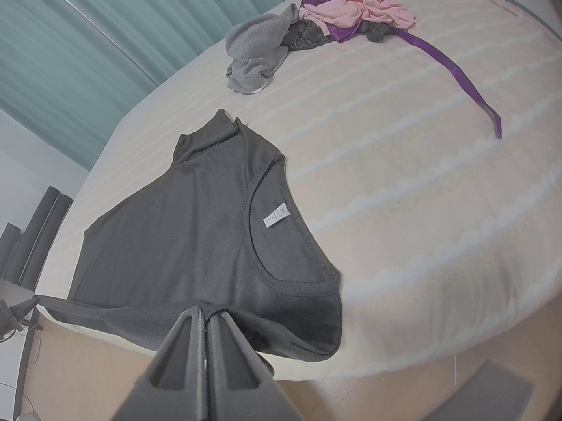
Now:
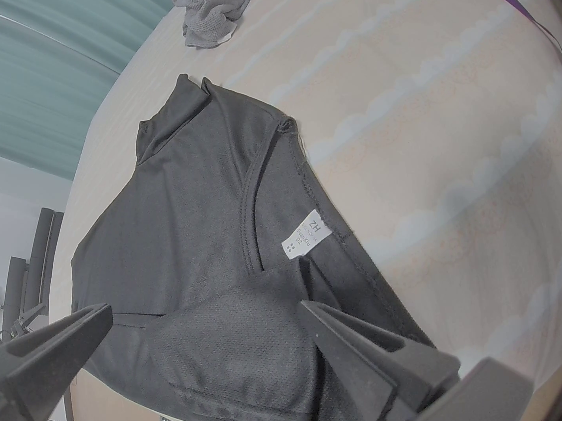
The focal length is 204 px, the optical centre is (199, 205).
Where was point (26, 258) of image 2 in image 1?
[22, 228]
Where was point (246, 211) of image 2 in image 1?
[246, 201]
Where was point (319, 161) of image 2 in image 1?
[292, 180]
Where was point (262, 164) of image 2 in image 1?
[261, 177]
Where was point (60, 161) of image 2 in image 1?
[81, 148]
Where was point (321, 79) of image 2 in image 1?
[306, 136]
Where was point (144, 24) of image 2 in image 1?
[189, 46]
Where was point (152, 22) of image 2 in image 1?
[197, 47]
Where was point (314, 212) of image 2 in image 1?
[283, 204]
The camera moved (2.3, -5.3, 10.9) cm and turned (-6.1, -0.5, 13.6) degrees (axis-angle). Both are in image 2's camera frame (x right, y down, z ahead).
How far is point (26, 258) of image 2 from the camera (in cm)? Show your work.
Same point in image 1: (22, 228)
Lens distortion: too large to triangulate
Depth: about 179.4 cm
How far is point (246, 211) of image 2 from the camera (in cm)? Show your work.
Same point in image 1: (246, 201)
Lens distortion: small
With the camera's turn undone = (246, 201) rotated by (6.1, 0.5, -13.6) degrees = (243, 168)
Disparity in y = 168 - 211 = -43 px
Pixels from centre = 168 - 205 = -37 px
Depth = (focal length * move down - pixels from centre * move ahead) / disparity = (204 * (-5.3) - (-37) * 10.9) / (-43) = (-1081.2 - (-403.3)) / (-43) = -677.9 / (-43) = 15.8 cm
